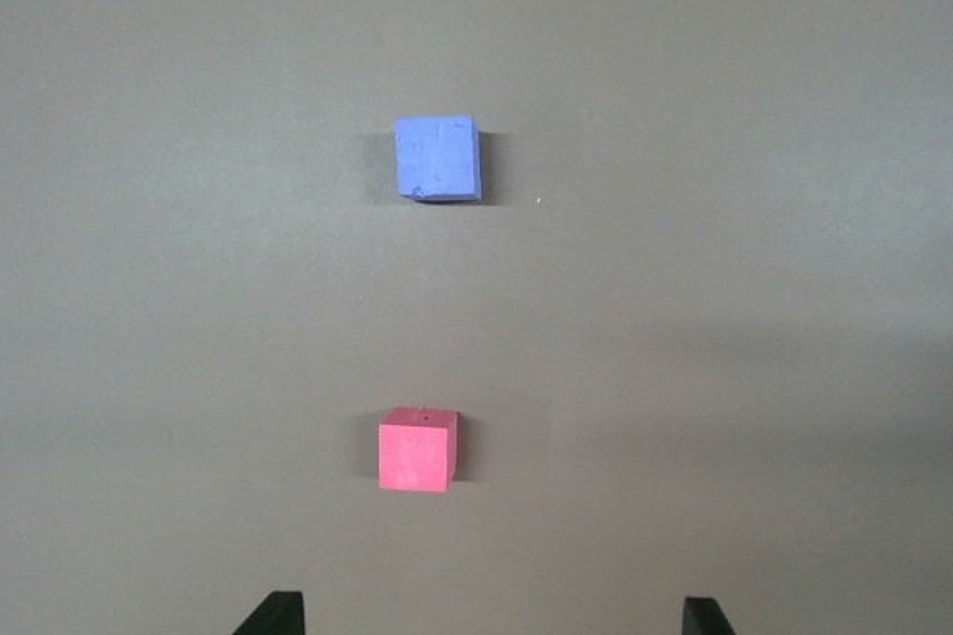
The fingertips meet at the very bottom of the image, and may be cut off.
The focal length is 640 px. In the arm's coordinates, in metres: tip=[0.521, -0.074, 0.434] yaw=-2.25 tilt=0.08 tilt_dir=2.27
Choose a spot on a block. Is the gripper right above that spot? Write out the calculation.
Block: at (439, 164)
Going straight down, the gripper lands at: (531, 377)
Gap right in the picture ≈ -0.067 m
Gap up in the picture ≈ 0.181 m
Picture right, in the arm's axes = (cos(yaw), sin(yaw)) = (cos(-2.25), sin(-2.25)) = (-0.628, -0.778)
Picture up, in the arm's axes = (-sin(yaw), cos(yaw)) = (0.778, -0.628)
Move = gap right * picture right + gap up * picture up = -0.067 * (-0.628, -0.778) + 0.181 * (0.778, -0.628) = (0.183, -0.062) m
Goal = tip + move = (0.521, -0.074) + (0.183, -0.062) = (0.704, -0.136) m
Length of the move = sqrt(0.183^2 + (-0.062)^2) = 0.193 m
Lined up (within 0.02 m)? 0.193 >= 0.02, so no
